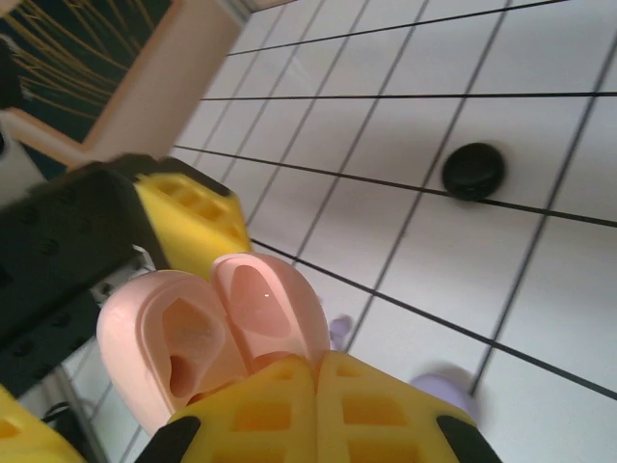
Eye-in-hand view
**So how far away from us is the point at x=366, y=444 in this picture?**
0.057 m

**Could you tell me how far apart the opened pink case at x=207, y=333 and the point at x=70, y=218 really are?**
0.100 m

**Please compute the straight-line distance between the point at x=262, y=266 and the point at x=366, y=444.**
0.045 m

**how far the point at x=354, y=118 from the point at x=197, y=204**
0.314 m

